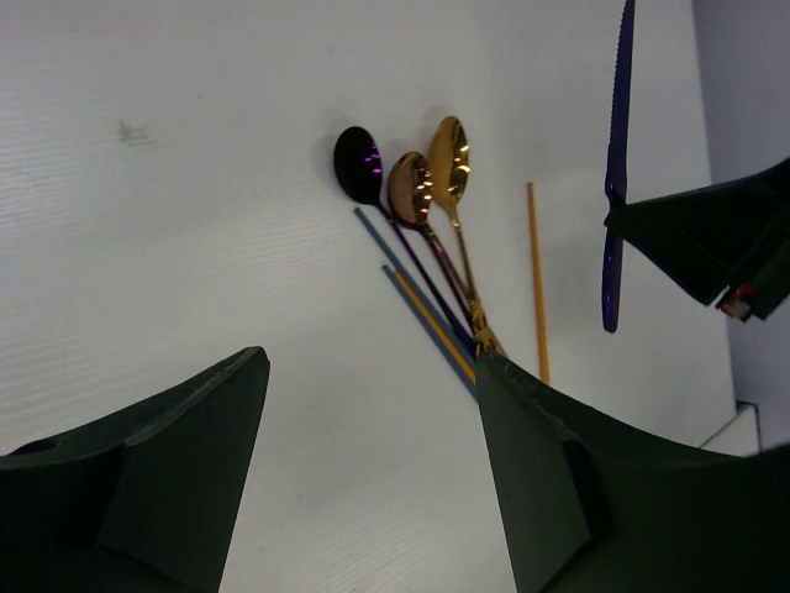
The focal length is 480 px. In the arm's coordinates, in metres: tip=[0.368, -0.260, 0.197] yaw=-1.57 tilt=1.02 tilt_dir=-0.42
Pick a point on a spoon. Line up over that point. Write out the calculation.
Spoon: pixel (358, 159)
Spot straight below the gripper: (224, 334)
Error right in the picture ≈ 0.077 m
Error up in the picture ≈ 0.112 m
Picture right, in the arm's axes = (cos(yaw), sin(yaw)) = (cos(-1.57), sin(-1.57)) = (0.001, -1.000)
Picture up, in the arm's axes = (-sin(yaw), cos(yaw)) = (1.000, 0.001)
Move = error right × picture right + error up × picture up = 0.077 × (0.001, -1.000) + 0.112 × (1.000, 0.001) = (0.112, -0.077) m
Target = tip + move = (0.368, -0.260) + (0.112, -0.077) = (0.480, -0.337) m
Distance to move = √(0.112² + (-0.077)²) = 0.136 m
Lined up already (within 0.02 m)? 0.136 ≥ 0.02, so no
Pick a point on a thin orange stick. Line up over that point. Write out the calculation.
Thin orange stick: pixel (531, 188)
Spot straight below the gripper: (224, 334)
Error right in the picture ≈ 0.256 m
Error up in the picture ≈ 0.121 m
Picture right, in the arm's axes = (cos(yaw), sin(yaw)) = (cos(-1.57), sin(-1.57)) = (0.001, -1.000)
Picture up, in the arm's axes = (-sin(yaw), cos(yaw)) = (1.000, 0.001)
Move = error right × picture right + error up × picture up = 0.256 × (0.001, -1.000) + 0.121 × (1.000, 0.001) = (0.121, -0.256) m
Target = tip + move = (0.368, -0.260) + (0.121, -0.256) = (0.489, -0.516) m
Distance to move = √(0.121² + (-0.256)²) = 0.283 m
Lined up already (within 0.02 m)? 0.283 ≥ 0.02, so no
